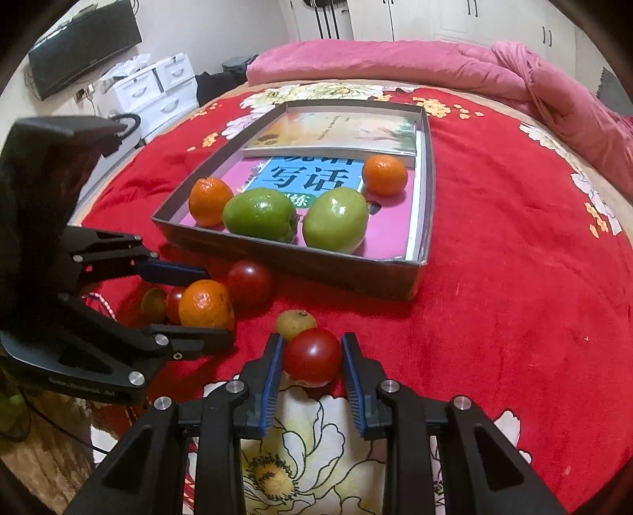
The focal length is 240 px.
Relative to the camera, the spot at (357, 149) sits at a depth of 0.223 meters.
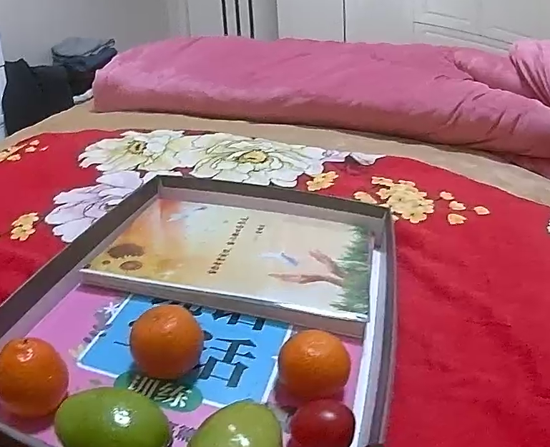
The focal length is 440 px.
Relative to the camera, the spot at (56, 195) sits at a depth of 0.431 meters.
